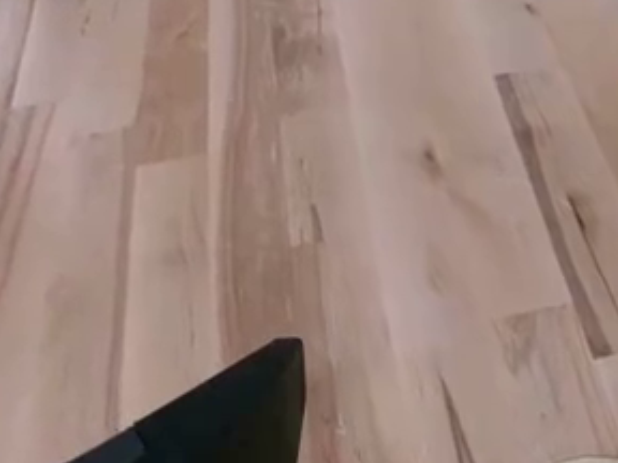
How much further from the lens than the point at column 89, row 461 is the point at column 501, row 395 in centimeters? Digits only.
23
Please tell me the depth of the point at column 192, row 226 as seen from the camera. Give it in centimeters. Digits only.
40
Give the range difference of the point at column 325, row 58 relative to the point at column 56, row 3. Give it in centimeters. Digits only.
-10
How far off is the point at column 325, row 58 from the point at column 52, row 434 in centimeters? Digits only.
27
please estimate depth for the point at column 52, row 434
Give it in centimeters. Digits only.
34
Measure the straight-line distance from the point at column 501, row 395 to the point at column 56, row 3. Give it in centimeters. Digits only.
45
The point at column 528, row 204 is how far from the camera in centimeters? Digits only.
36
